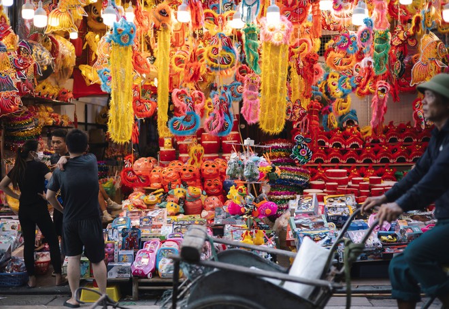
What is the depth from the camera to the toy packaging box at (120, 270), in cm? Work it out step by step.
Edges: (107, 270), (131, 270)
Physical span across the line of sight ≈ 22.0 cm
Span in the image = 131 - 107 = 24 px
Focal length ≈ 510 px
Distance from the camera = focal length · physical span / span in the image = 510 · 22.0 / 24 = 467.5 cm
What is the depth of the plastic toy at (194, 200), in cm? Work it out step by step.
Edges: (193, 186), (193, 214)
Physical span across the line of sight ≈ 36.4 cm
Span in the image = 214 - 186 = 28 px
Distance from the camera = focal length · physical span / span in the image = 510 · 36.4 / 28 = 663.0 cm
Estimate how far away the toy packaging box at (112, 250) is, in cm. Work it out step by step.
Edges: (111, 240), (111, 262)
Physical span across the line of sight ≈ 21.6 cm
Span in the image = 262 - 240 = 22 px
Distance from the camera = focal length · physical span / span in the image = 510 · 21.6 / 22 = 500.7 cm
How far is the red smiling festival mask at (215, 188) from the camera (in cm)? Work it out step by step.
Edges: (219, 178), (219, 199)
Physical span across the line of sight ≈ 29.2 cm
Span in the image = 199 - 178 = 21 px
Distance from the camera = focal length · physical span / span in the image = 510 · 29.2 / 21 = 709.1 cm
